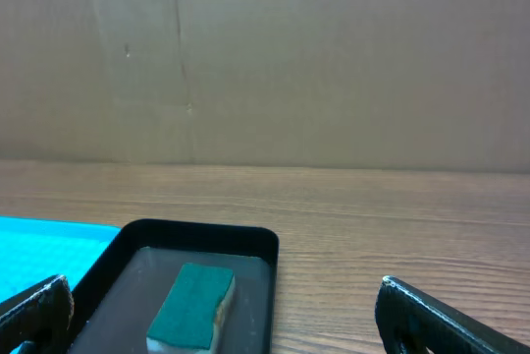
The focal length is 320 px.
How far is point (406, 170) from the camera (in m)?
0.59
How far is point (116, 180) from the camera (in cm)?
60.8
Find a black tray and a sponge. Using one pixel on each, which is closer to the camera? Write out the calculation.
Black tray: at (121, 290), depth ≈ 34.6 cm
Sponge: at (186, 325), depth ≈ 26.5 cm
Depths: 26.5 < 34.6
Answer: sponge
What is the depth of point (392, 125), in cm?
56.4
